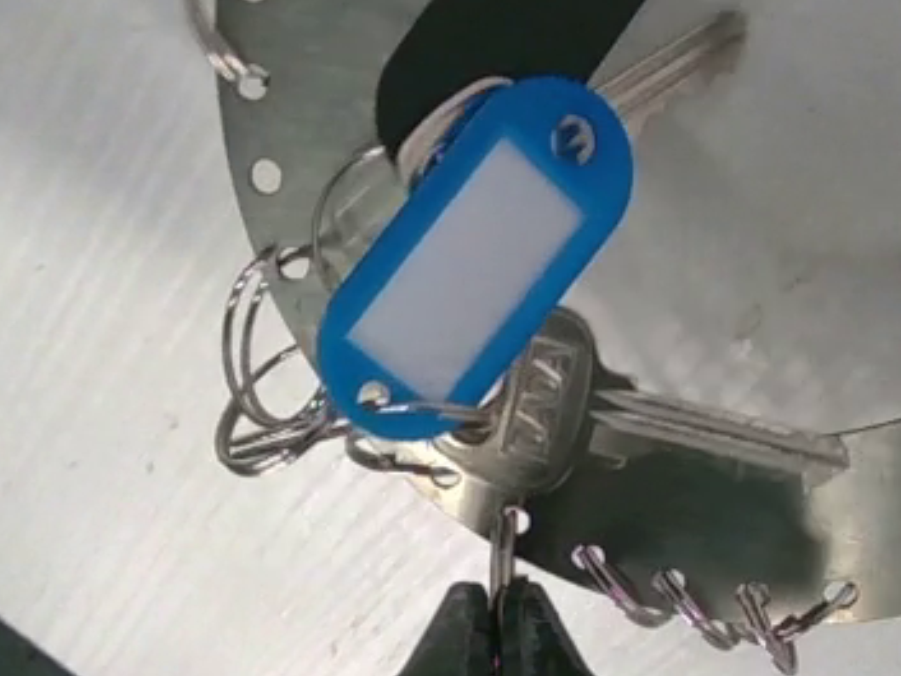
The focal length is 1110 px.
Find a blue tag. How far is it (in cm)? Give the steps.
Position in the image: (486, 246)
Edges: (352, 425), (598, 96)
Apparent span = √((598 - 352)² + (425 - 96)²) = 411 px
Real span ≈ 4.4 cm
Depth = focal length × real span / apparent span = 1110 × 4.4 / 411 = 11.9 cm
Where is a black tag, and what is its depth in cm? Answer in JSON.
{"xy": [539, 1], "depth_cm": 12.8}
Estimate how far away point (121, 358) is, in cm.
21.1
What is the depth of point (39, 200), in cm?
19.6
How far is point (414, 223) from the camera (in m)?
0.12
